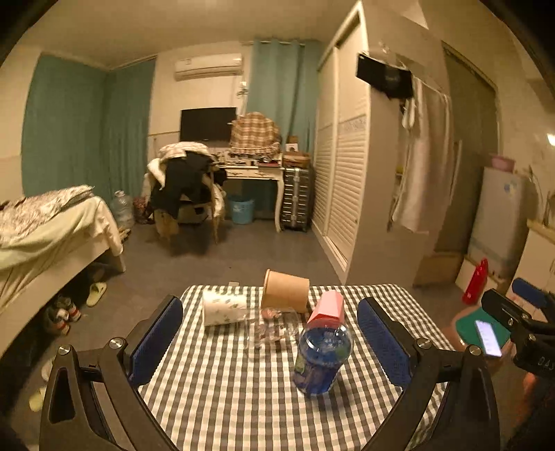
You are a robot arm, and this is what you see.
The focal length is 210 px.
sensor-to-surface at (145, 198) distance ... 241 cm.
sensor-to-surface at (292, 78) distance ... 207 cm.
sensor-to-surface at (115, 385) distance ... 4 cm.
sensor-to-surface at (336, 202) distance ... 171 cm.
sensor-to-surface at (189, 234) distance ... 213 cm.
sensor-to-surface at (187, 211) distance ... 221 cm.
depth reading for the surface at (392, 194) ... 109 cm.
